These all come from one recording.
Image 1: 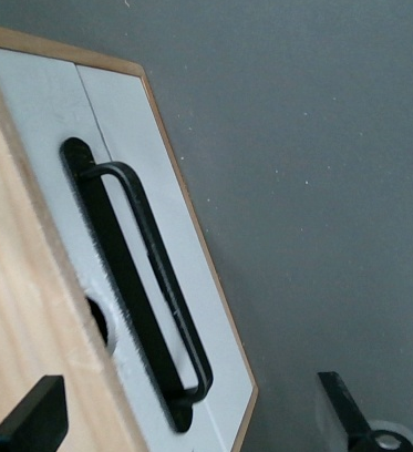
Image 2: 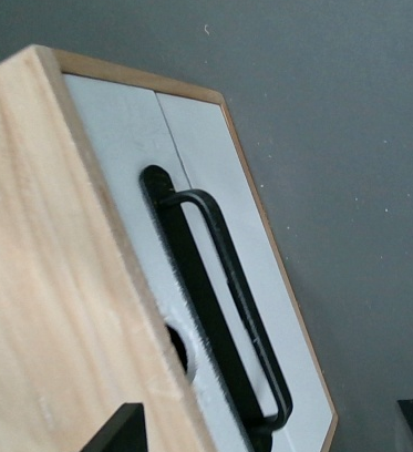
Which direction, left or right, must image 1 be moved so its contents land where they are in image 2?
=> right
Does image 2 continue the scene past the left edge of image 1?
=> yes
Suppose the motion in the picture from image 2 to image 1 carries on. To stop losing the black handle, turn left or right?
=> left
